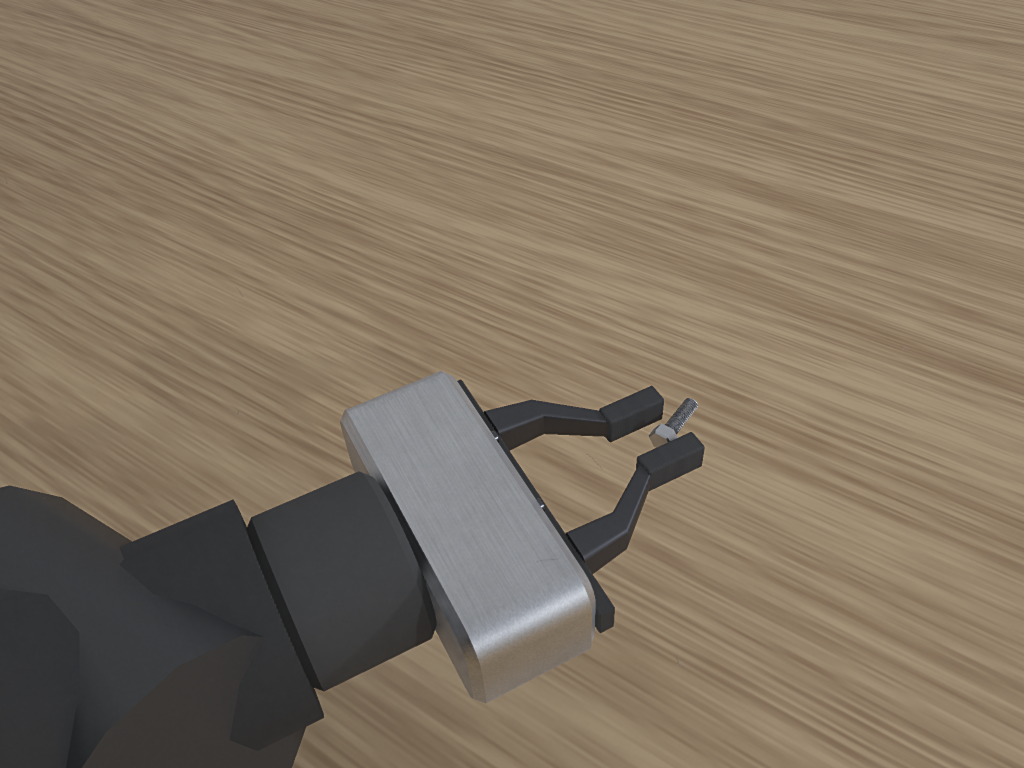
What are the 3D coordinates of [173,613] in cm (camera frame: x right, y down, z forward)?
(-9.7, 6.6, 27.7)

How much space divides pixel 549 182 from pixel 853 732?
0.479m

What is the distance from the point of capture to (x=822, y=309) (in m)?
0.600

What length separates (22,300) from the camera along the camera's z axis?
0.616 m

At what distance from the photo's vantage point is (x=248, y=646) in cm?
27.9

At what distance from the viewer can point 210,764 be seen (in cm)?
28.3

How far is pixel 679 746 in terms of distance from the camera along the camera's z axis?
0.368m

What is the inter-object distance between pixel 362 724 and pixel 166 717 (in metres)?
0.131

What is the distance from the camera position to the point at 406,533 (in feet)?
1.038

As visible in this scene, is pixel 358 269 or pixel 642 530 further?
pixel 358 269

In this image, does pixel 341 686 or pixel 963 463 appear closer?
pixel 341 686

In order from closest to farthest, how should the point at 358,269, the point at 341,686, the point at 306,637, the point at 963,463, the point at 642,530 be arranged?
the point at 306,637 → the point at 341,686 → the point at 642,530 → the point at 963,463 → the point at 358,269

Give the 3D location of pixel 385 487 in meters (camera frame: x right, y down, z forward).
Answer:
(-0.043, 0.035, 0.328)

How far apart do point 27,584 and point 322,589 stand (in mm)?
84

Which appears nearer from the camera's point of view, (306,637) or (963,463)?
(306,637)

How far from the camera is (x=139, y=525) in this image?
0.461 m

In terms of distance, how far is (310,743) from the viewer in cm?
37.0

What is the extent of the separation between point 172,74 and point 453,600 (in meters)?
0.788

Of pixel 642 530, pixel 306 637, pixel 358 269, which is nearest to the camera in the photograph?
pixel 306 637

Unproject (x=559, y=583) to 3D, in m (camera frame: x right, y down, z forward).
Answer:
(0.015, 0.062, 0.299)

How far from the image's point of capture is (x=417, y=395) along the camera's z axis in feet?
1.164

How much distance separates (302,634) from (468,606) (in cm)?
5.2

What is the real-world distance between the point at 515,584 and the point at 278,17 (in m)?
0.924
